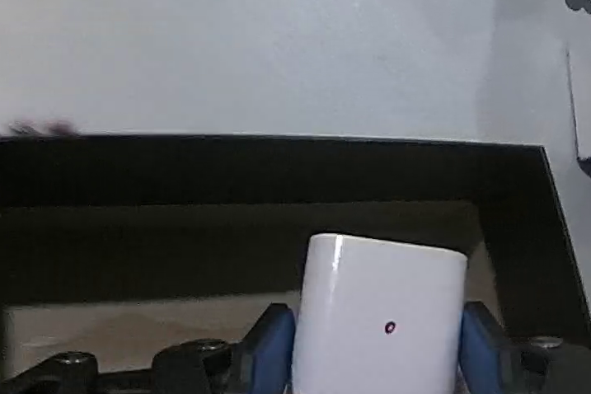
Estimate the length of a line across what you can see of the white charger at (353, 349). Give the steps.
Physical size ≈ 3.7 cm
Endpoints: (294, 343), (457, 360)
Apparent size = √((457 − 294)² + (360 − 343)²) = 164 px
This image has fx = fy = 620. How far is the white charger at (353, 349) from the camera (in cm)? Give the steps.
Depth = focal length × physical size ÷ apparent size = 620 × 3.7 ÷ 164 = 14.0 cm
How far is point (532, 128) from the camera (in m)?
0.296
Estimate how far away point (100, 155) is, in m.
0.145
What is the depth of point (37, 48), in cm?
21.1
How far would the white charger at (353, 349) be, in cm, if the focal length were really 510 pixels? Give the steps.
Depth = focal length × physical size ÷ apparent size = 510 × 3.7 ÷ 164 = 11.5 cm
